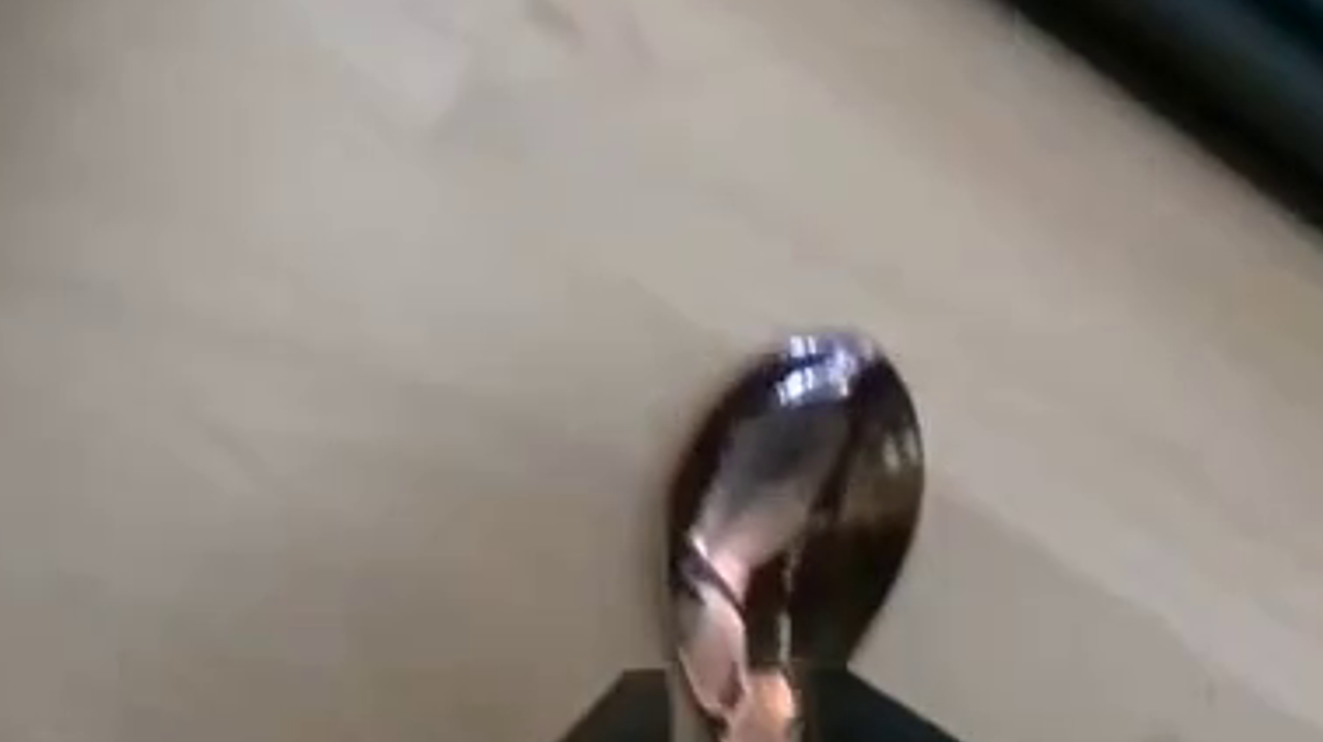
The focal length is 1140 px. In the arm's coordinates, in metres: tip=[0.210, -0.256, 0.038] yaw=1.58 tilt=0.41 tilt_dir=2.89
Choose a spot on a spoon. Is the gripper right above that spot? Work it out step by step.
Spoon: pixel (789, 551)
Going straight down, the gripper lands at: (674, 666)
Gap right in the image ≈ 0.015 m
Gap up in the image ≈ 0.016 m
Image right, in the arm's axes = (cos(yaw), sin(yaw)) = (cos(1.58), sin(1.58)) = (-0.009, 1.000)
Image up, in the arm's axes = (-sin(yaw), cos(yaw)) = (-1.000, -0.009)
Move = gap right × image right + gap up × image up = 0.015 × (-0.009, 1.000) + 0.016 × (-1.000, -0.009) = (-0.016, 0.015) m
New position = tip + move = (0.210, -0.256) + (-0.016, 0.015) = (0.194, -0.241) m
Distance to move = √((-0.016)² + 0.015²) = 0.022 m
Lined up (within 0.02 m)? 0.022 ≥ 0.02, so no
